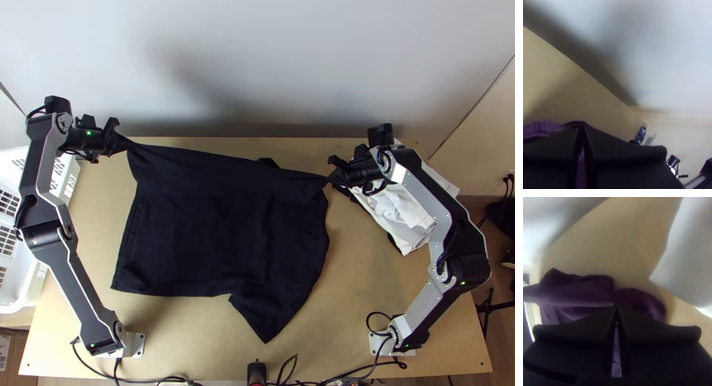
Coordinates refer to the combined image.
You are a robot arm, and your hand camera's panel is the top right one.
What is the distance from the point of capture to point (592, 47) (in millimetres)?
463

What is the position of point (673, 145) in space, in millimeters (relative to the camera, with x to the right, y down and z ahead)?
(977, 791, 1719)

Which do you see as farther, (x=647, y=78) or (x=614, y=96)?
(x=647, y=78)

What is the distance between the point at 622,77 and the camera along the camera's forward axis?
0.672 meters

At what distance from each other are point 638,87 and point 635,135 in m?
0.298

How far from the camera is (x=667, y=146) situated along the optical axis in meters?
1.747

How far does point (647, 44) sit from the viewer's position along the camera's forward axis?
40.5cm

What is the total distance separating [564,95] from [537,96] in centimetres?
6.9

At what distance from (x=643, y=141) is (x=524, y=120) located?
0.702 m

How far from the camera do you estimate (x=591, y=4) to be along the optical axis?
27.7 cm

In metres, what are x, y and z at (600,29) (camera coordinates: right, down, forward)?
(-0.045, -0.222, 0.371)

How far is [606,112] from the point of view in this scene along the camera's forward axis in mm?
415

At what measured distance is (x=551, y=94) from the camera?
0.225 metres

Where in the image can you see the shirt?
(537, 130)

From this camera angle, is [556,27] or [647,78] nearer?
[556,27]

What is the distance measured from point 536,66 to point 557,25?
25.7 centimetres

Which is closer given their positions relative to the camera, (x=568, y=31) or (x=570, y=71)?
(x=570, y=71)

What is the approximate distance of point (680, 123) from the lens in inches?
59.27
